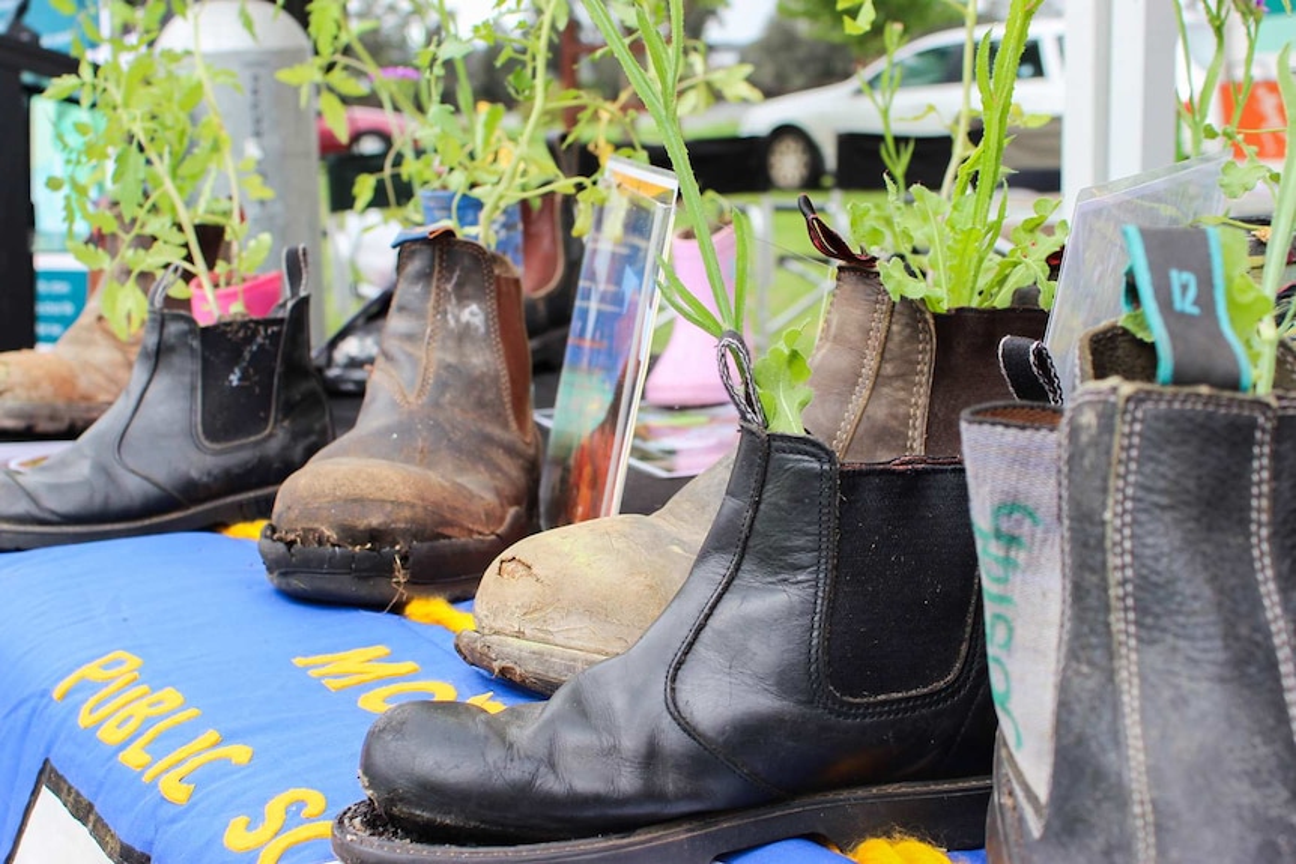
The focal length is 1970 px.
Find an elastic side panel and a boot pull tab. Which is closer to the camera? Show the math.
Elastic side panel: at (902, 582), depth: about 80.3 cm
Boot pull tab: at (1185, 307), depth: about 63.9 cm
Comparison: 63.9 < 80.3
Closer: boot pull tab
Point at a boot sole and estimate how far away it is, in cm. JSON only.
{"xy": [385, 568], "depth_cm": 112.3}
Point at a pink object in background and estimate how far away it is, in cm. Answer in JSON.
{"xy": [687, 340], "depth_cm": 183.0}
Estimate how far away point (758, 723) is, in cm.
78.3
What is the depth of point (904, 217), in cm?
90.8
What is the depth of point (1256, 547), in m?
0.641
